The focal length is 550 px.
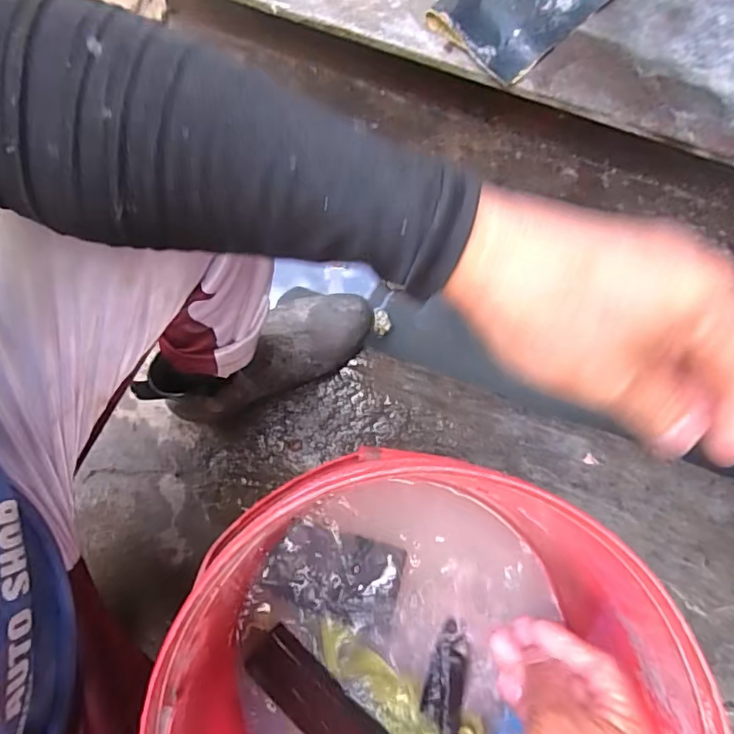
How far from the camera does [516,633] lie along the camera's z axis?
380 mm

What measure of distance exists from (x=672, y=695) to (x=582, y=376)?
26.0 centimetres

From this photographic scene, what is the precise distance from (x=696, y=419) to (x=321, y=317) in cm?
49.8

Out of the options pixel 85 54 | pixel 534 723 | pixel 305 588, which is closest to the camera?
pixel 85 54

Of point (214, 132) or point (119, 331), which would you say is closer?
point (214, 132)

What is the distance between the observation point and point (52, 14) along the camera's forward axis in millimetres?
183

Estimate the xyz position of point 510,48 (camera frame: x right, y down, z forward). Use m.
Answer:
(0.085, -0.190, 0.316)

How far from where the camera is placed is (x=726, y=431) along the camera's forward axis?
0.222m

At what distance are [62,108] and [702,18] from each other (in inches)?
14.69

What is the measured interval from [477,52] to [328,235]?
19.0 centimetres

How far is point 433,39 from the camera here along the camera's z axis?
1.043 ft

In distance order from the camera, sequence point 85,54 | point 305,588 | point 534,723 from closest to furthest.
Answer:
point 85,54 < point 534,723 < point 305,588

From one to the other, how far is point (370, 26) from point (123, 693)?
47.8cm

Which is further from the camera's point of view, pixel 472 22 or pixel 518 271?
pixel 472 22

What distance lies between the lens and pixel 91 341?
31.3 cm

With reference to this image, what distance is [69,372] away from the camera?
0.321 meters

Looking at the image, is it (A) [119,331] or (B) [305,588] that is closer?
(A) [119,331]

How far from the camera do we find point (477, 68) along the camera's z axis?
31.4 centimetres

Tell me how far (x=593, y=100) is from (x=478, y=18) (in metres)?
0.084

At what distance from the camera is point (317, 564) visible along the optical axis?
48.0 cm

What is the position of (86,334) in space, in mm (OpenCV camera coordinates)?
(-161, -19, 307)

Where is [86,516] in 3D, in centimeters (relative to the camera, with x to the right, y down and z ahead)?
(-33.9, 17.9, 65.9)

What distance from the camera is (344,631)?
0.467 metres
